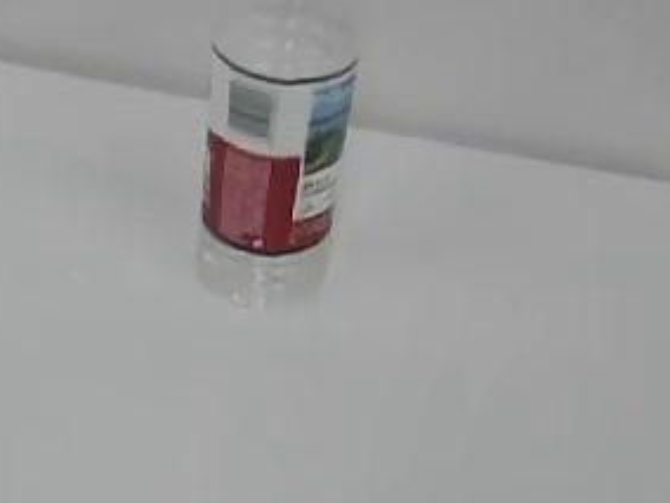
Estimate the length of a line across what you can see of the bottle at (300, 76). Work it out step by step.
True size ≈ 5.9 cm
Edge pixels: (214, 70), (355, 81)
Apparent size = √((355 - 214)² + (81 - 70)²) = 141 px
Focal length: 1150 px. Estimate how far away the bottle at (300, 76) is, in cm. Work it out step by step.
Distance from the camera = focal length × true size / apparent size = 1150 × 5.9 / 141 = 48.1 cm
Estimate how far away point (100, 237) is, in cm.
58.3
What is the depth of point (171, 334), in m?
0.53
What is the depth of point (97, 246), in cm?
57.8
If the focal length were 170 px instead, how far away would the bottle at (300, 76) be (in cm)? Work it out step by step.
Distance from the camera = focal length × true size / apparent size = 170 × 5.9 / 141 = 7.1 cm
